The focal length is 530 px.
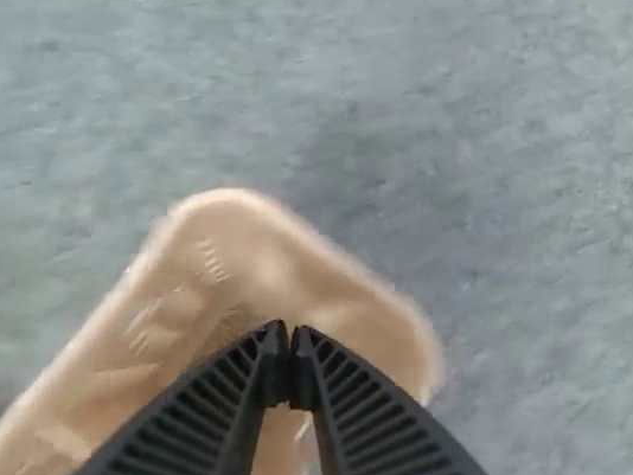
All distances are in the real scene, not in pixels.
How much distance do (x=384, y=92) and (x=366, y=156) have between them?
4.2 cm

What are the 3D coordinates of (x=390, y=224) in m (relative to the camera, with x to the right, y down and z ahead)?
(0.042, -0.007, 0.303)

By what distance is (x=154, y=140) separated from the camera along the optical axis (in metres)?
0.301

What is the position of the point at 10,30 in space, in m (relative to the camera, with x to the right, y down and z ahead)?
(-0.171, -0.116, 0.307)

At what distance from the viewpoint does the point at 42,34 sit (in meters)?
0.309

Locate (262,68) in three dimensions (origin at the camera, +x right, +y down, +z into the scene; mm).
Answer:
(-31, -99, 317)

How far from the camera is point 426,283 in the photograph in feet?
0.976

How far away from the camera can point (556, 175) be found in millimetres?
320

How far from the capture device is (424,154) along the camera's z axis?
0.315 meters

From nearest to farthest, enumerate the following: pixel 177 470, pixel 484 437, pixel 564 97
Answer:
pixel 177 470, pixel 484 437, pixel 564 97

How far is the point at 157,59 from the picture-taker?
31.2cm

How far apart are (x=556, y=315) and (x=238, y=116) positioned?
0.701ft

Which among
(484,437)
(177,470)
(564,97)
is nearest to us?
(177,470)

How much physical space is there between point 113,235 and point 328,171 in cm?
12.2

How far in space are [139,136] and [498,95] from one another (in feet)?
0.699

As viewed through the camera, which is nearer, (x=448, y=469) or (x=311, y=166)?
(x=448, y=469)

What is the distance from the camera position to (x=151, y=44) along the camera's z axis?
313mm

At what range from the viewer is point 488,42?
33.5cm

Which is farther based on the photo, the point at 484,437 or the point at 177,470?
the point at 484,437

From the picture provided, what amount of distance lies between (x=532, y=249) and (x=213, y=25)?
0.227 meters

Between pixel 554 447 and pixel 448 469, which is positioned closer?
pixel 448 469

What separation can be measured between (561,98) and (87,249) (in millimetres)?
291

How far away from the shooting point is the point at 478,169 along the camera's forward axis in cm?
31.6
